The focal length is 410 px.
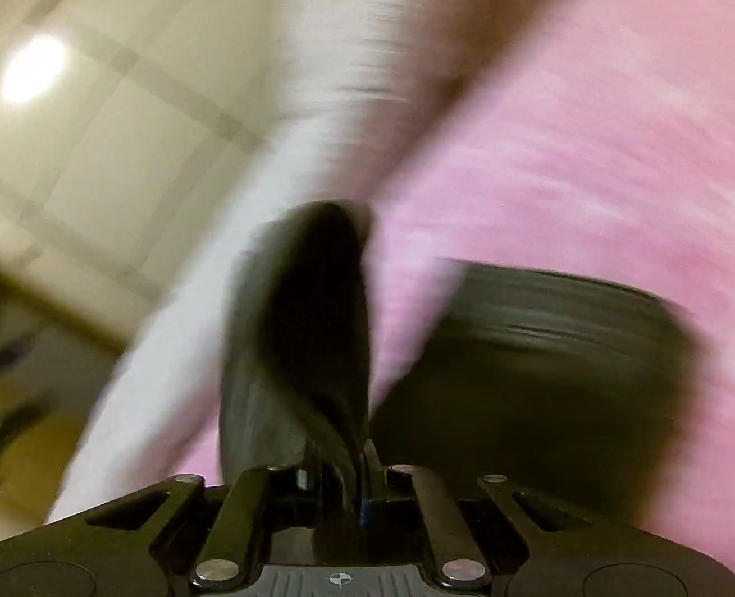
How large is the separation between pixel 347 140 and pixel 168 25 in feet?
4.500

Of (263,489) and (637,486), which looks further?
(637,486)

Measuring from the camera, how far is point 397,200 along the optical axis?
19.80 inches

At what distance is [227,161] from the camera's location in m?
1.650

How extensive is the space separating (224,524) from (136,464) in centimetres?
76.5

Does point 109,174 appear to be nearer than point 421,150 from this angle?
No

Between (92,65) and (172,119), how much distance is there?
0.457 metres

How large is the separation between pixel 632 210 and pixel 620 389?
0.126m

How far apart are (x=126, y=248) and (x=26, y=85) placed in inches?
37.57

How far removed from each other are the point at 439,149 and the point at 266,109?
4.429 feet

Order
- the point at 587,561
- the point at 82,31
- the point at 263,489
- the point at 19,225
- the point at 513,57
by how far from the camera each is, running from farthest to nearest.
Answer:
the point at 19,225, the point at 82,31, the point at 513,57, the point at 263,489, the point at 587,561

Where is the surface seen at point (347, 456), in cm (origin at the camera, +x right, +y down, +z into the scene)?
(-0.5, 3.9, 9.9)

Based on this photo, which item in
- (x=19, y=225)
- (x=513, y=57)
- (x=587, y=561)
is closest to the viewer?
(x=587, y=561)

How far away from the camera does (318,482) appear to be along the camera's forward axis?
0.092m

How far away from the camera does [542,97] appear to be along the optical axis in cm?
37.8

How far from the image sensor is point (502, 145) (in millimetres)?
392

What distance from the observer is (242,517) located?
67 millimetres

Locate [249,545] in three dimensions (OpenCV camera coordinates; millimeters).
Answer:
(-19, 41, 58)

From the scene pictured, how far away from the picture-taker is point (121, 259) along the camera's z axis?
172.6cm

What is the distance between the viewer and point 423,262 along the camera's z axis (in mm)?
393

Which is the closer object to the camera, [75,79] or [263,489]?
[263,489]

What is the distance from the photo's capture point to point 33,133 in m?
1.268

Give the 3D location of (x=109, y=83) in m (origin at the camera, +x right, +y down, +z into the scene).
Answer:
(-1.020, -0.928, 1.302)
